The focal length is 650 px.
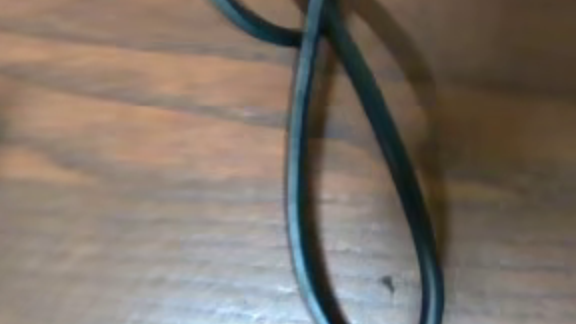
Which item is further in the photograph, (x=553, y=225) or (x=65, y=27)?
(x=65, y=27)

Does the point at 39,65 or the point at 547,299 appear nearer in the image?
the point at 547,299

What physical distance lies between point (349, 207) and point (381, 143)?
17 millimetres

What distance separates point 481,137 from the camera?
149 millimetres

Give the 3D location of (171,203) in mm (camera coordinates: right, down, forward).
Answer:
(-30, 11, 165)

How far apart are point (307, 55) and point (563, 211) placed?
0.067 metres

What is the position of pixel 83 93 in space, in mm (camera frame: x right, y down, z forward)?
(-55, -18, 170)

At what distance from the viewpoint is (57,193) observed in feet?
0.565

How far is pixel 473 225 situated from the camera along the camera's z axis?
0.149 m

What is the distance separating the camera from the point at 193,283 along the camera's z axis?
0.537ft

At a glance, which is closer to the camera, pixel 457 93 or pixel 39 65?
pixel 457 93

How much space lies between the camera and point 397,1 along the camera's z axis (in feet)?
0.503

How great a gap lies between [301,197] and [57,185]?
6.7 cm

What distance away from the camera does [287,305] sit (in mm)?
158

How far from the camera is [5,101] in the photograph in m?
0.176

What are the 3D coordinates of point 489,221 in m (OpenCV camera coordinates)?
(0.045, 0.013, 0.149)

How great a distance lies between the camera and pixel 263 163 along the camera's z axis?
16.0 cm

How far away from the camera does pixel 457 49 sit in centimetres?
15.0

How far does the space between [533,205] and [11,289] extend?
5.41 inches

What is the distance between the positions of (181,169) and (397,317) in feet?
0.211
